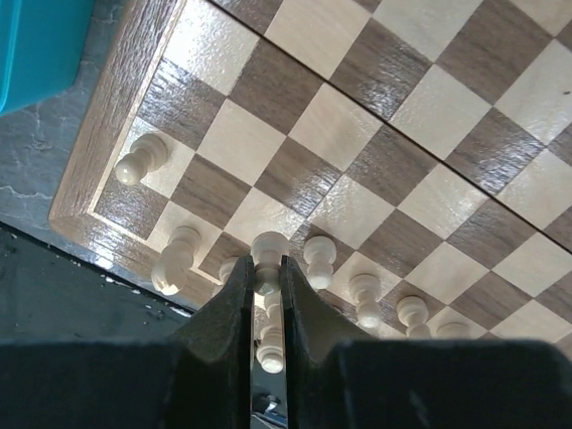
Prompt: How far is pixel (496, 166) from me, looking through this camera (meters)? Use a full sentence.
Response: In camera coordinates, pixel (496, 166) has a depth of 0.172 m.

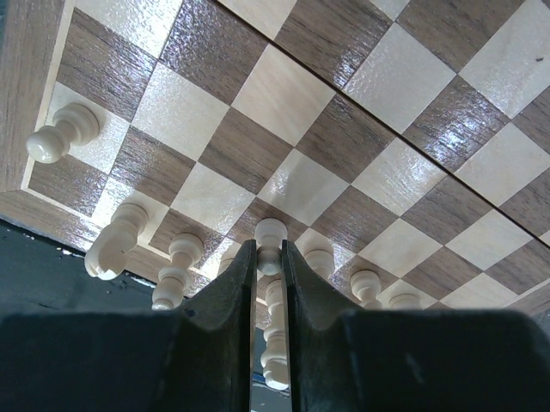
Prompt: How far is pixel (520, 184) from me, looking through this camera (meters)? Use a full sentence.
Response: In camera coordinates, pixel (520, 184) has a depth of 0.144 m.

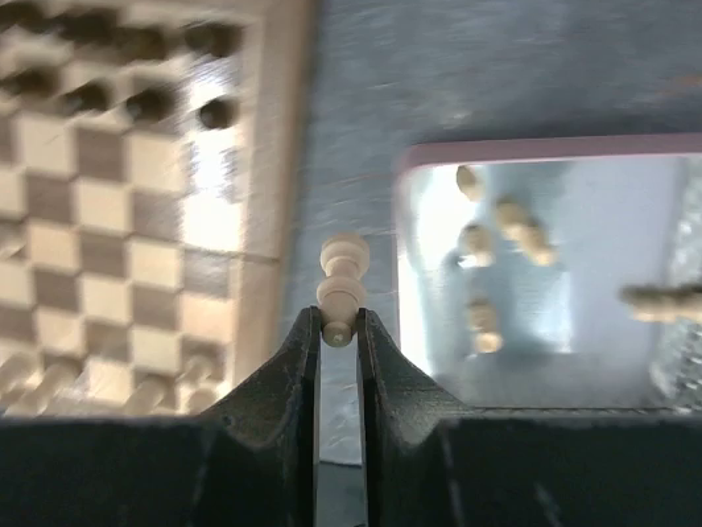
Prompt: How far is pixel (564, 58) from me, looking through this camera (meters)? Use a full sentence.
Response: In camera coordinates, pixel (564, 58) has a depth of 0.257 m.

